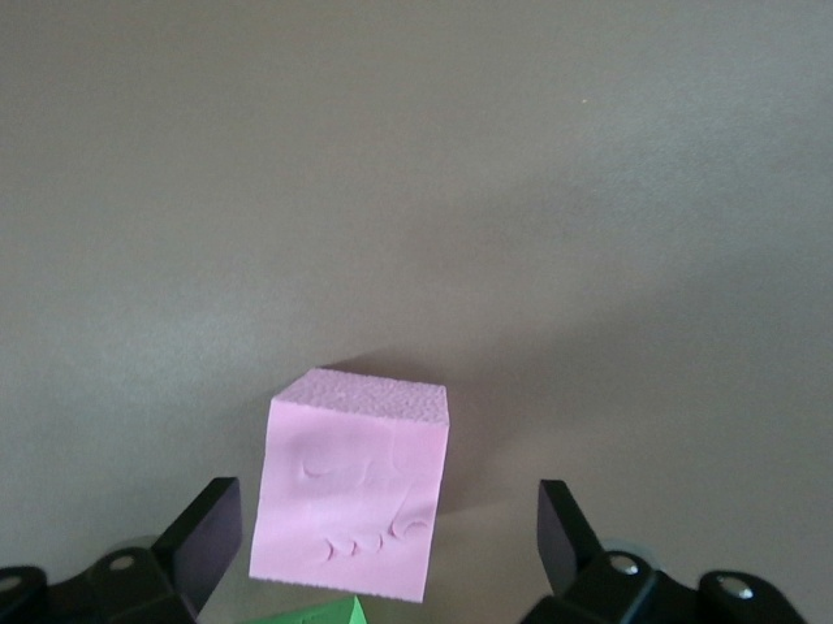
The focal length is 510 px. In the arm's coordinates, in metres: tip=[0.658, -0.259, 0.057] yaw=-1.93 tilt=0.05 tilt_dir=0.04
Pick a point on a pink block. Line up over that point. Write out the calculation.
Pink block: pixel (353, 501)
Going straight down, the gripper lands at: (389, 503)
Error right in the picture ≈ -0.012 m
Error up in the picture ≈ 0.001 m
Picture right, in the arm's axes = (cos(yaw), sin(yaw)) = (cos(-1.93), sin(-1.93)) = (-0.352, -0.936)
Picture up, in the arm's axes = (-sin(yaw), cos(yaw)) = (0.936, -0.352)
Move = error right · picture right + error up · picture up = -0.012 · (-0.352, -0.936) + 0.001 · (0.936, -0.352) = (0.005, 0.011) m
Goal = tip + move = (0.658, -0.259) + (0.005, 0.011) = (0.663, -0.248) m
Length of the move = √(0.005² + 0.011²) = 0.012 m
Lined up before the move (within 0.02 m)? 0.012 < 0.02, so yes
